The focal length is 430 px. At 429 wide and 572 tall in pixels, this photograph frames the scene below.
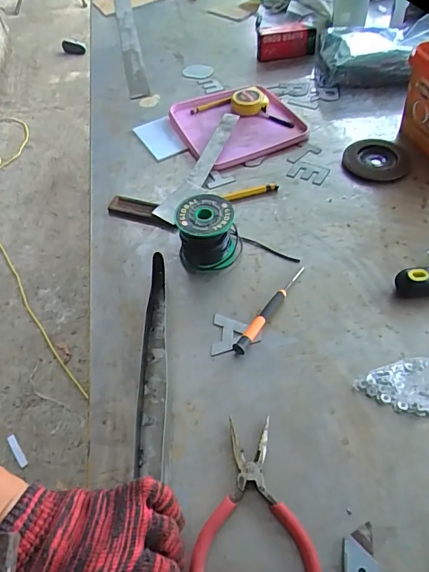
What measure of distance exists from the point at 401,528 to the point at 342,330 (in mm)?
194

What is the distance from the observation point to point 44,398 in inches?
49.61

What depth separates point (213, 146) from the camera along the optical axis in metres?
0.695

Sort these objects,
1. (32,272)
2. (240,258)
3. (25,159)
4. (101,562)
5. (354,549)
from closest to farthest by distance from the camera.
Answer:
(101,562) < (354,549) < (240,258) < (32,272) < (25,159)

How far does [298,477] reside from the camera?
0.383 m

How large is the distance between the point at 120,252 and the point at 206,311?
15.5 cm

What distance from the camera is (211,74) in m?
0.859

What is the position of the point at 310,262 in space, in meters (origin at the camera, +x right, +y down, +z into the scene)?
(0.119, -0.029, 0.544)

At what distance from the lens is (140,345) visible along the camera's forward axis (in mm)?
479

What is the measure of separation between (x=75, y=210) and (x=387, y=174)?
1.378 metres

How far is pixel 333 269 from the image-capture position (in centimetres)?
53.6

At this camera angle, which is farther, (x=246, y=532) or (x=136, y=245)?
(x=136, y=245)

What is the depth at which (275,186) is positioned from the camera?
634 mm

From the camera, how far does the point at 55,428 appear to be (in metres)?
1.209

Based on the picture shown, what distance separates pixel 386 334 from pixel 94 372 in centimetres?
31.8

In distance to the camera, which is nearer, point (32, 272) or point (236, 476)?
point (236, 476)

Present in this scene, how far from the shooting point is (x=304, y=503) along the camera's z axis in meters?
0.370

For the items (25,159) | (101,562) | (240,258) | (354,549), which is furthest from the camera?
(25,159)

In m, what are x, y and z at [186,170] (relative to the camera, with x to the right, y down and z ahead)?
(-0.043, -0.177, 0.670)

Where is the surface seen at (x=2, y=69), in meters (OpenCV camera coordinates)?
(-1.140, -1.163, 2.330)

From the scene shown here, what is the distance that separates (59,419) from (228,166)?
3.004 ft

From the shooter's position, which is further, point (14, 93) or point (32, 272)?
point (14, 93)

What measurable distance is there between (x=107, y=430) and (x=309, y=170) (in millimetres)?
467
